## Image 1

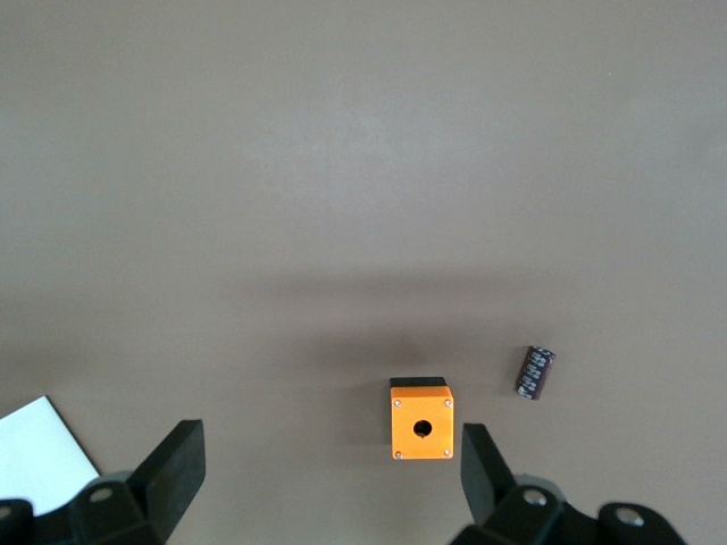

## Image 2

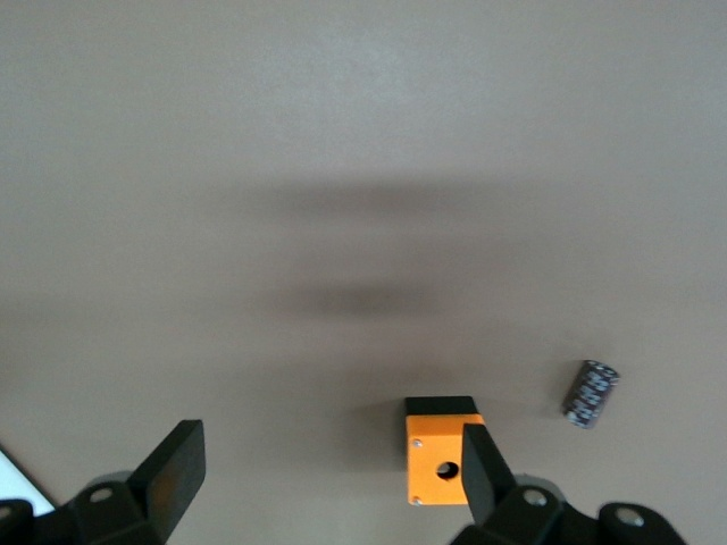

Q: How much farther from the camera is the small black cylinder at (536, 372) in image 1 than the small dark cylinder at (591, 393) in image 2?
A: 11.9 cm.
